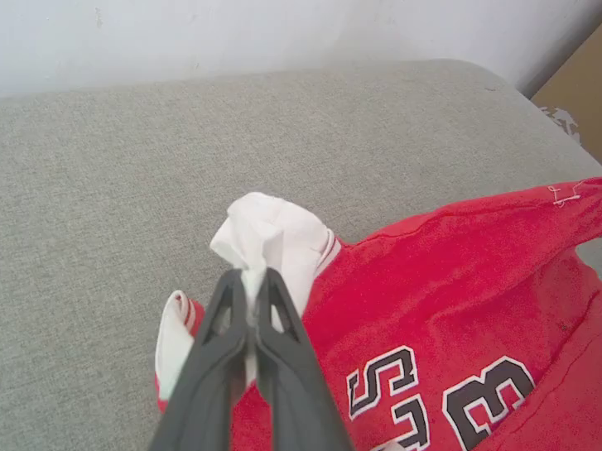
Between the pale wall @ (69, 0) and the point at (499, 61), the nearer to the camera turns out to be the pale wall @ (69, 0).
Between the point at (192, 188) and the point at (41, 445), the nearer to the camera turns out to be the point at (41, 445).
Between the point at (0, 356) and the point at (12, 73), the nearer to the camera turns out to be the point at (0, 356).
